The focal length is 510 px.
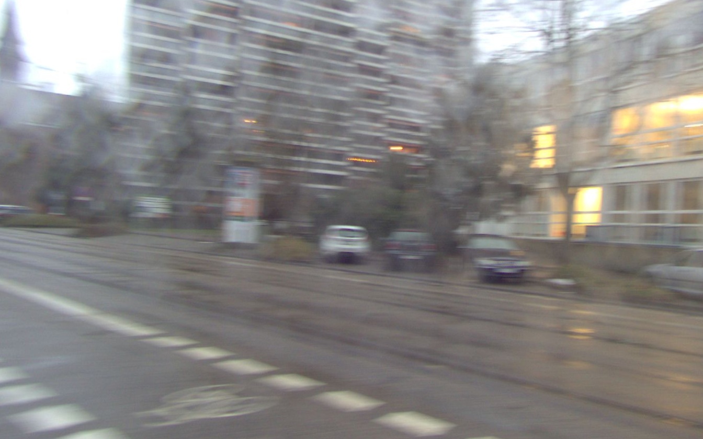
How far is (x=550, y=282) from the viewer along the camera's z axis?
14.2 meters

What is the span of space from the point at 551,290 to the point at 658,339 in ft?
20.2

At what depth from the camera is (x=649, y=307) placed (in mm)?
10817

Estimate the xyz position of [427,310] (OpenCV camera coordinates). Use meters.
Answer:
(1.27, 1.46, 8.49)

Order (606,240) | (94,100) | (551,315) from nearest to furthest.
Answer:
(551,315), (606,240), (94,100)

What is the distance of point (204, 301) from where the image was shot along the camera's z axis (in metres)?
8.46

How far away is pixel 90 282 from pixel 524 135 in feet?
56.3

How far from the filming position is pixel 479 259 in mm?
15035

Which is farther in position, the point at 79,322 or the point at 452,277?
the point at 452,277

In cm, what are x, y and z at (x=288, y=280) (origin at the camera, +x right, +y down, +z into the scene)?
(-141, 134, 1173)

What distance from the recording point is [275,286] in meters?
10.7

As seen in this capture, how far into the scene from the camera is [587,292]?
12.4 meters

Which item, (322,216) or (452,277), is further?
(322,216)

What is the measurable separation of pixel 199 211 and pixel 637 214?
38.9 metres

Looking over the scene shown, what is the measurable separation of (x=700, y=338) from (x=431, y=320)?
12.7ft

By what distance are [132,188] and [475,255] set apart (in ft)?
164

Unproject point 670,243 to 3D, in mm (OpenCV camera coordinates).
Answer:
(14148, 1029, 22057)

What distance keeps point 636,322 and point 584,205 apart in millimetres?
24362

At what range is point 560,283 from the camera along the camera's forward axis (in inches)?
542

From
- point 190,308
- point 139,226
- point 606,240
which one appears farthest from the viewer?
point 139,226

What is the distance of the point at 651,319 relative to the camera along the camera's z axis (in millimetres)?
8560

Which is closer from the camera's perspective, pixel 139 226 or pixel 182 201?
pixel 139 226

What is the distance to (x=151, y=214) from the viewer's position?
46879 millimetres
